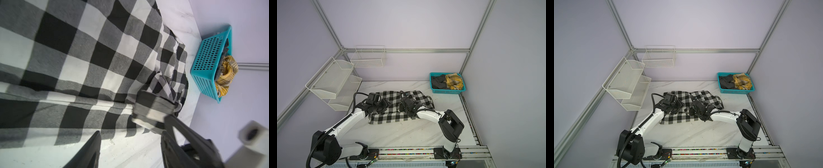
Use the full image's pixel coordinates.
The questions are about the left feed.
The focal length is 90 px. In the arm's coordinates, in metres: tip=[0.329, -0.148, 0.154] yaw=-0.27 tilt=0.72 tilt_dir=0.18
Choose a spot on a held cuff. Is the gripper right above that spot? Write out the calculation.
Held cuff: pixel (154, 107)
Spot straight below the gripper: (93, 101)
Gap right in the image ≈ 0.080 m
Gap up in the image ≈ -0.005 m
Image right, in the arm's axes = (cos(yaw), sin(yaw)) = (cos(-0.27), sin(-0.27)) = (0.964, -0.267)
Image up, in the arm's axes = (-sin(yaw), cos(yaw)) = (0.267, 0.964)
Move = gap right × image right + gap up × image up = 0.080 × (0.964, -0.267) + (-0.005) × (0.267, 0.964) = (0.076, -0.026) m
Goal = tip + move = (0.329, -0.148) + (0.076, -0.026) = (0.405, -0.174) m
Distance to move = √(0.076² + (-0.026)²) = 0.080 m
Lined up (within 0.02 m)? 0.080 ≥ 0.02, so no
